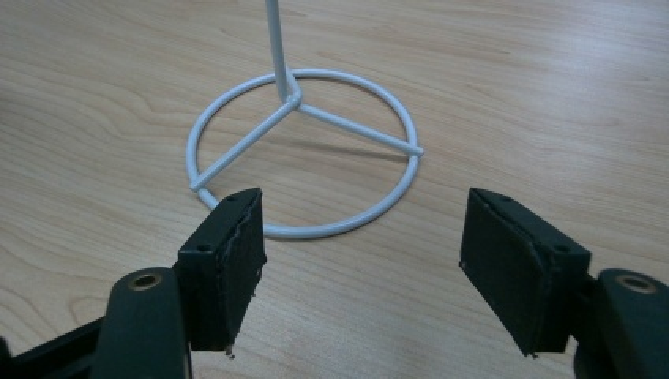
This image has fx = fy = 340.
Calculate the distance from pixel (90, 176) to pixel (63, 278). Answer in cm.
about 6.2cm

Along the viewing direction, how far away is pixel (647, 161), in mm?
about 198mm

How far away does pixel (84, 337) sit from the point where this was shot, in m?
about 0.062m

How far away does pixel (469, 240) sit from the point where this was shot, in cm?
about 9.9cm

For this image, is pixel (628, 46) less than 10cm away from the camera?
no

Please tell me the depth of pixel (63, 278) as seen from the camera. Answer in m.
about 0.152m

